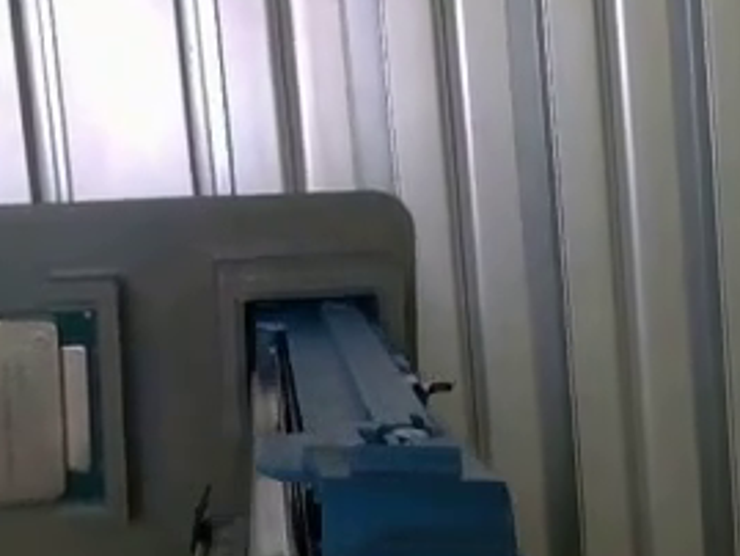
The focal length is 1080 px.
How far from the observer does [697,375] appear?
284 mm

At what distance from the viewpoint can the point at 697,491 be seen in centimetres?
28.7

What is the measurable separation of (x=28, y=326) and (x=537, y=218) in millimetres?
127

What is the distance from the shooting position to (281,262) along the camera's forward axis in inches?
9.78

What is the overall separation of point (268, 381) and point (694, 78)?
0.145m

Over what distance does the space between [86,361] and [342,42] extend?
0.098 m

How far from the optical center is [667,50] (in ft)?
0.896

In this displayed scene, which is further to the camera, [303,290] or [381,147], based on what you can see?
[381,147]

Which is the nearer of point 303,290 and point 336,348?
point 336,348

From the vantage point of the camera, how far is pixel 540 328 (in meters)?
0.277

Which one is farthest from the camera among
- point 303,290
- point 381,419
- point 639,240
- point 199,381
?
point 639,240

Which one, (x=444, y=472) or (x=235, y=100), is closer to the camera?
(x=444, y=472)

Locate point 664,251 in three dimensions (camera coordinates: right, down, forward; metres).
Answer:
(0.073, -0.007, 0.279)

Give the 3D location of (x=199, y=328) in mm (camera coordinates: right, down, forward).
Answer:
(-41, 12, 256)

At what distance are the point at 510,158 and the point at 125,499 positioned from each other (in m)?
0.124

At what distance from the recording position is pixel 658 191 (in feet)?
0.909

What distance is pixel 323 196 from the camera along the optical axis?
258mm

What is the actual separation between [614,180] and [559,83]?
28mm

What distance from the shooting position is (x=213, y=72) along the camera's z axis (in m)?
0.258

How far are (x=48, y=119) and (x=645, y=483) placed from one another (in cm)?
17.6

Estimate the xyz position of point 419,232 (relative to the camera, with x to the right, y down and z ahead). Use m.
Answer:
(0.012, -0.011, 0.269)

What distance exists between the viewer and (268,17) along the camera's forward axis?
258 mm

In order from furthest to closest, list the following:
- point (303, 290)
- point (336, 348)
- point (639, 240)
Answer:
point (639, 240) > point (303, 290) > point (336, 348)
